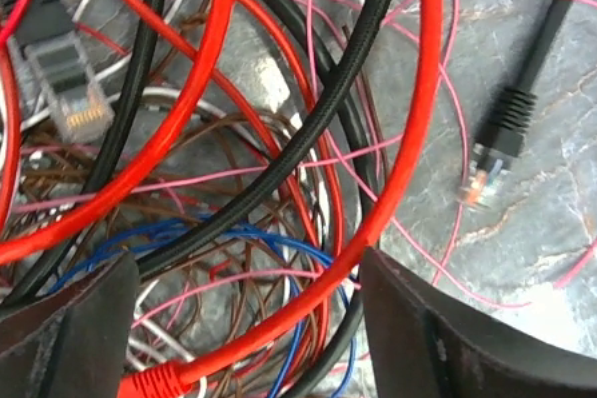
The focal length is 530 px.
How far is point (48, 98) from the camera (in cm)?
11.7
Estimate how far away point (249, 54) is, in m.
0.161
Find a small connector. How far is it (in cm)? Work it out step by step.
Pixel: (500, 142)
Endpoints: (478, 206), (517, 88)
Size in the image = √((517 − 478)² + (206 − 88)²) = 124 px
Actual size ≈ 4.3 cm
Distance from the camera = focal length × actual size ÷ size in the image = 530 × 4.3 ÷ 124 = 18.4 cm
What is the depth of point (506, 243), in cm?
19.7
